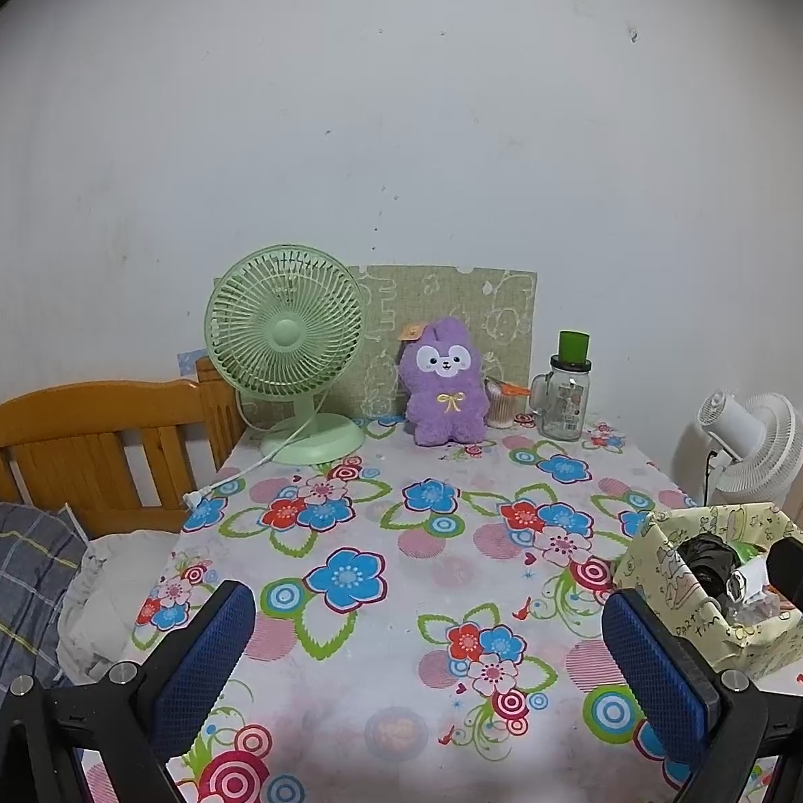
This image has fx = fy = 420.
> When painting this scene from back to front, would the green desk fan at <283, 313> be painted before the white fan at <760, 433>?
no
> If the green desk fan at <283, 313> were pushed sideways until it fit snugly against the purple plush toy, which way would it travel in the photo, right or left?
right
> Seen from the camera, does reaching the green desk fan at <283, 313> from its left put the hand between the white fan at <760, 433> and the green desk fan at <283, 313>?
no
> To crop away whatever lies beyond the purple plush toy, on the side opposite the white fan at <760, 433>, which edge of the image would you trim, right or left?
left
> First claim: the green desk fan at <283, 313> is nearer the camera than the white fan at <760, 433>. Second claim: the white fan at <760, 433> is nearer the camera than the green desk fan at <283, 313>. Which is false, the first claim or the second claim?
the second claim
